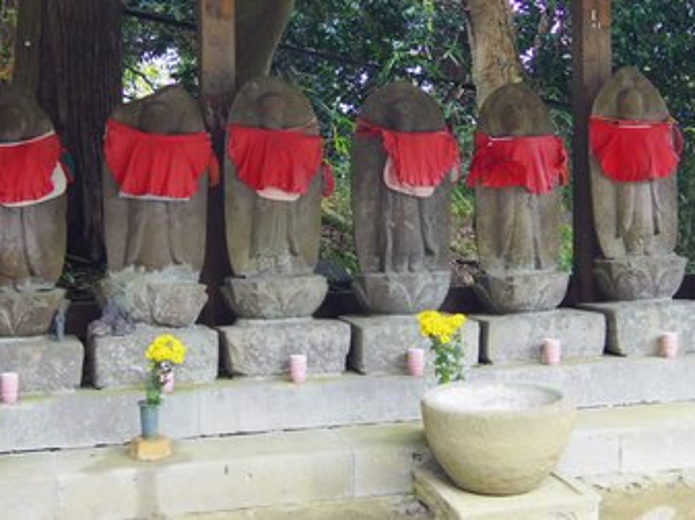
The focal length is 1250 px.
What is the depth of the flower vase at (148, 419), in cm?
587.5
